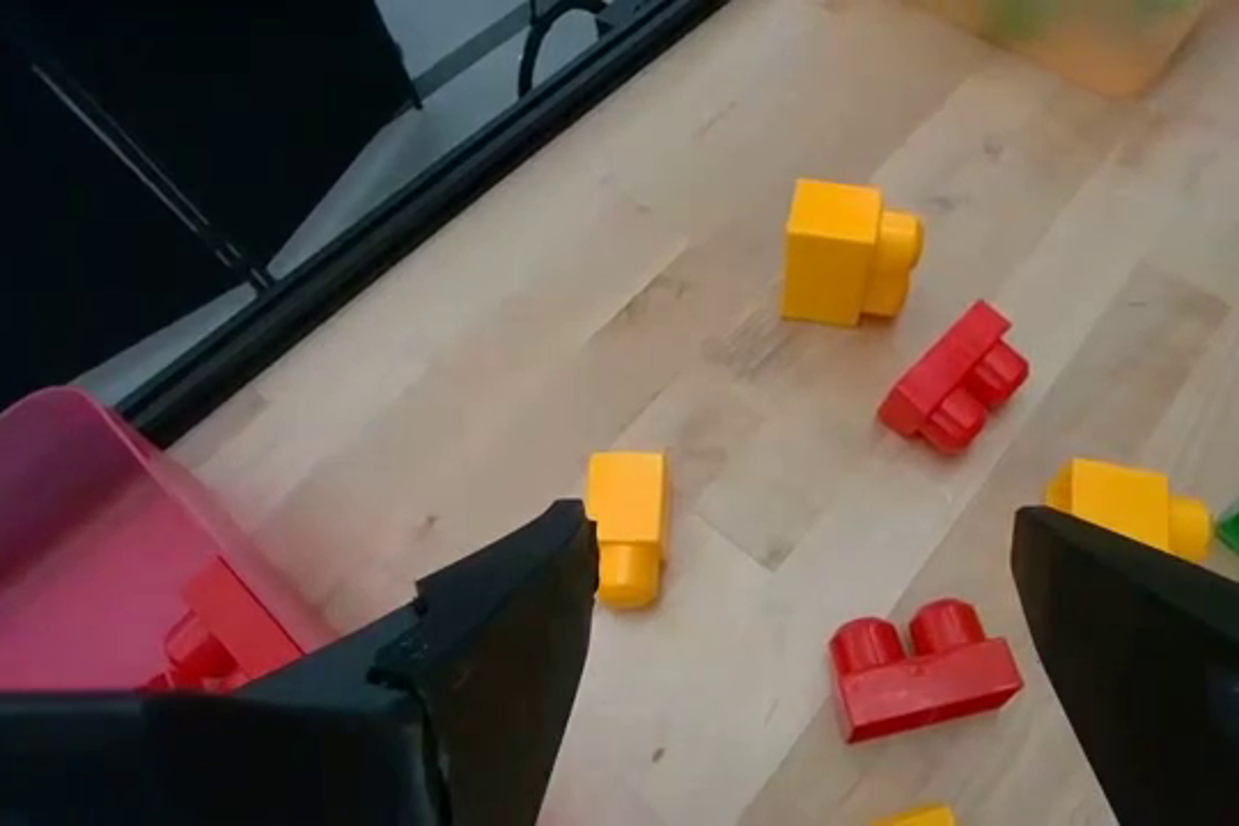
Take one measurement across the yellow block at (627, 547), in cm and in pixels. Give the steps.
Real span ≈ 6.3 cm
Edges: (627, 450), (627, 609)
Span in the image = 609 - 450 = 159 px
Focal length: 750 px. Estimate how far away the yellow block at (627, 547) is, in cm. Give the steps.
Depth = focal length * real span / span in the image = 750 * 6.3 / 159 = 29.7 cm
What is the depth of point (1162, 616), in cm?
7.4
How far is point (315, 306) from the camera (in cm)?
37.0
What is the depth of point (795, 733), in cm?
28.6
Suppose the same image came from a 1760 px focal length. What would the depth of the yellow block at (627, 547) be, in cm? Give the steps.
Depth = focal length * real span / span in the image = 1760 * 6.3 / 159 = 69.7 cm
